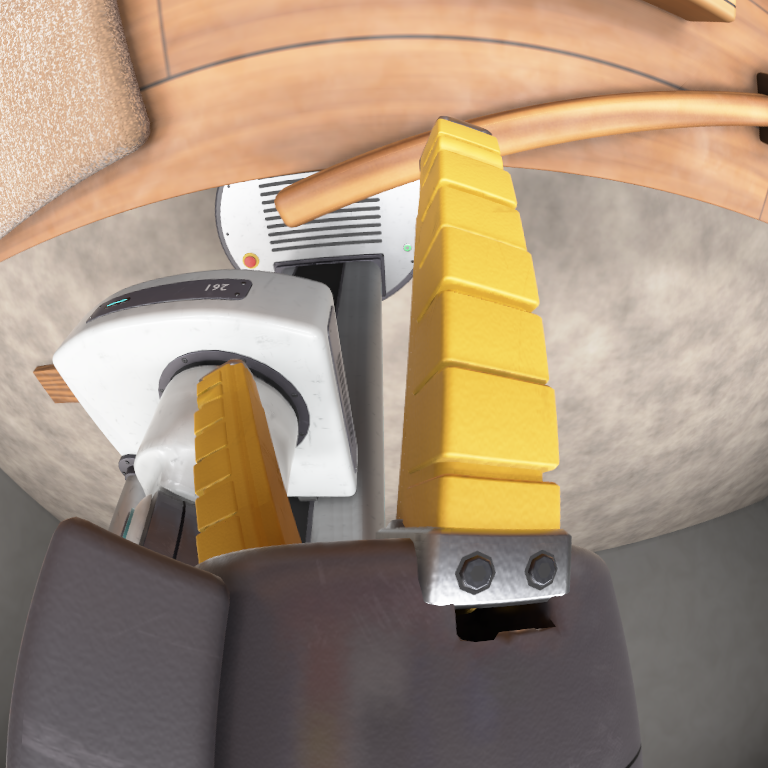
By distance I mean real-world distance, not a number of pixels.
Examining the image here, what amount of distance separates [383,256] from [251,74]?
0.744 m

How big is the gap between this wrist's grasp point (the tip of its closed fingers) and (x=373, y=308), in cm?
64.1

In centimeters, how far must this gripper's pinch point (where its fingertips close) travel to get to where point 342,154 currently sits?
18.2

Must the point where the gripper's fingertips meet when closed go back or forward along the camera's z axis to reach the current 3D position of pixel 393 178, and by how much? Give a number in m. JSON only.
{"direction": "forward", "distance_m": 0.088}

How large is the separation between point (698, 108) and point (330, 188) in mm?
298

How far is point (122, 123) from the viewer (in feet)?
0.575

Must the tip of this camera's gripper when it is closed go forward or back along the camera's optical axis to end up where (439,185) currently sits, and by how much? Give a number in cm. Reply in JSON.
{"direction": "back", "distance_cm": 7.5}

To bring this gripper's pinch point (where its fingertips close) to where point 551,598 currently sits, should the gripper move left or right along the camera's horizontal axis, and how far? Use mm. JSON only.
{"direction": "right", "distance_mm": 18}

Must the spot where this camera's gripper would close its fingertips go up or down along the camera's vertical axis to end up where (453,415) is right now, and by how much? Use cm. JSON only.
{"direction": "down", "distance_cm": 2.3}

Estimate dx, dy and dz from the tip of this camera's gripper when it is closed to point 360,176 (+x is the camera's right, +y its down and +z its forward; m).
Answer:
(-0.017, -0.120, 0.087)

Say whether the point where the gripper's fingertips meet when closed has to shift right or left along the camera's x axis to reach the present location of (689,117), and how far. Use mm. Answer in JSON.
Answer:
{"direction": "right", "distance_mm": 233}

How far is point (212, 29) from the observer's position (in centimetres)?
16.0

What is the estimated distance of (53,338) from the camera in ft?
4.413

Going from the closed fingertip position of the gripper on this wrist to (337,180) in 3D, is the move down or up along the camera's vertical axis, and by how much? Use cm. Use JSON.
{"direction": "up", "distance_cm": 11.8}

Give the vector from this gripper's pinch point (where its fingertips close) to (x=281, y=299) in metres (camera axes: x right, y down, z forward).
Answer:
(-0.084, -0.049, 0.151)

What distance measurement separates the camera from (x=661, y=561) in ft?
10.615

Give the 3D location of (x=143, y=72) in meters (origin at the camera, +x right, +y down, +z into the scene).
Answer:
(-0.181, -0.235, 0.172)

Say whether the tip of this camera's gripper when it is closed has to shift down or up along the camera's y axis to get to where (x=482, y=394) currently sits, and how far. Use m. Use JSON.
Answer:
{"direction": "down", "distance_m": 0.021}

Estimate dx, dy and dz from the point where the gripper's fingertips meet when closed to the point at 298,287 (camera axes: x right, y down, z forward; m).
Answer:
(-0.075, -0.063, 0.170)

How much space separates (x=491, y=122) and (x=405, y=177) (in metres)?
0.071
